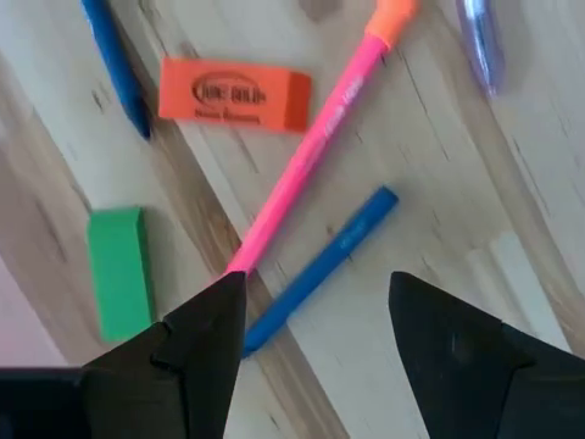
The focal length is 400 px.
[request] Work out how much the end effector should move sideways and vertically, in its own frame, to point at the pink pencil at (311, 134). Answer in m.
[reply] Left 0.003 metres, up 0.038 metres
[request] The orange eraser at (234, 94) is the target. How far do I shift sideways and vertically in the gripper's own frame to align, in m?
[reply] Left 0.028 metres, up 0.051 metres
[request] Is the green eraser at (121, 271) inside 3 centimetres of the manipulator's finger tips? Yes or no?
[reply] No
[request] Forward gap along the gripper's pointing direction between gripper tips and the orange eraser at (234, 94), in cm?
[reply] Approximately 4.2 centimetres
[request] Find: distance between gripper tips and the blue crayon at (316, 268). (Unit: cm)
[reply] Approximately 2.9 centimetres
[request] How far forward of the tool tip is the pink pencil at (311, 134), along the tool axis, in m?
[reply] Approximately 0.038 metres
